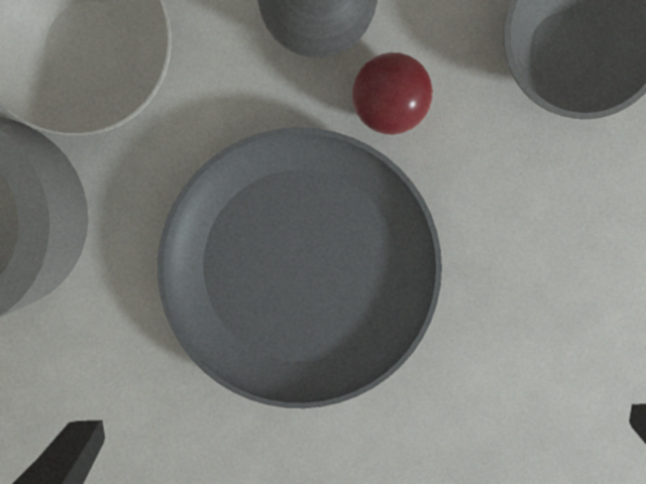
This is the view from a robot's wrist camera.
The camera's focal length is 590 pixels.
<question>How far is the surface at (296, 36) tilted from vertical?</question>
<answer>roughly 28°</answer>
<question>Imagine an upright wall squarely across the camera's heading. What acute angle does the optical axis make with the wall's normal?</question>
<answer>roughly 84°</answer>
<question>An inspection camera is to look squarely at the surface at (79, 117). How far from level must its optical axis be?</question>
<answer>roughly 42°</answer>
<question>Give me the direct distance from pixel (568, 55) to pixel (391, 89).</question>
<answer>roughly 0.107 m</answer>
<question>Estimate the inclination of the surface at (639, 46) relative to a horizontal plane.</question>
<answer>roughly 55°</answer>
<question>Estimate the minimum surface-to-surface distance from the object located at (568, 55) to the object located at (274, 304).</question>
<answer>roughly 0.068 m</answer>
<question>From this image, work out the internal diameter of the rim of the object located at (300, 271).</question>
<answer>roughly 0.139 m</answer>
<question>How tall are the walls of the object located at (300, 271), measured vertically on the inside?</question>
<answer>roughly 0.015 m</answer>
